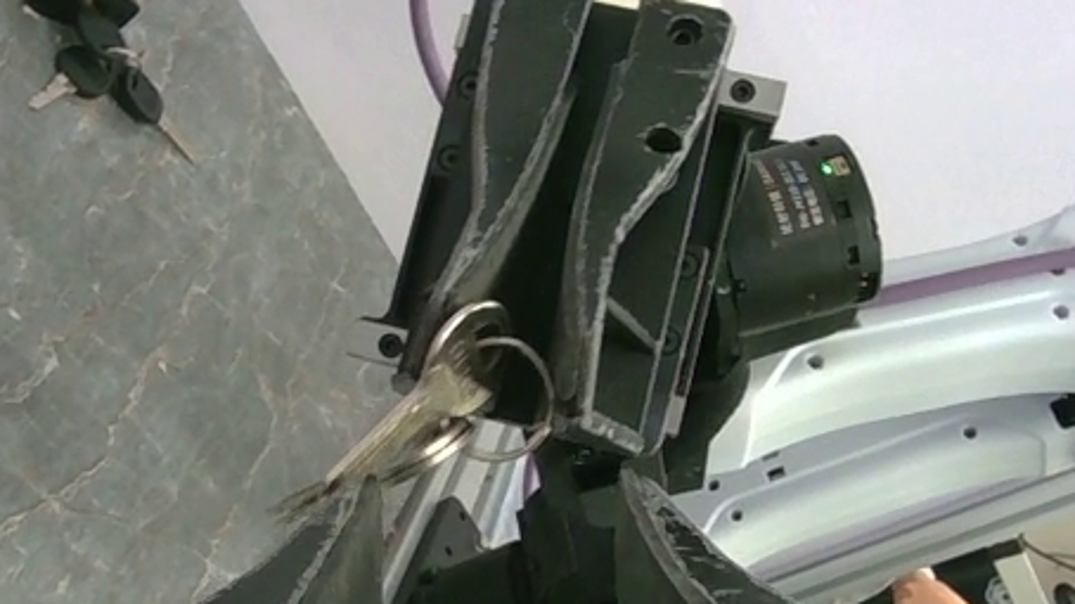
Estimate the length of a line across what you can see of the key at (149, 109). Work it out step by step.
Physical size ≈ 6.1 cm
Endpoints: (119, 74), (195, 162)
Apparent size = √((195 − 119)² + (162 − 74)²) = 116 px
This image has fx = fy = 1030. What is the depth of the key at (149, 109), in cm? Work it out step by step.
Depth = focal length × physical size / apparent size = 1030 × 6.1 / 116 = 54.2 cm
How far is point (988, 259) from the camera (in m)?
0.383
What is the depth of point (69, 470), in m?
0.391
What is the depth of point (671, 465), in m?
0.374
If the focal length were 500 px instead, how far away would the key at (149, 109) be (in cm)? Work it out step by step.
Depth = focal length × physical size / apparent size = 500 × 6.1 / 116 = 26.3 cm
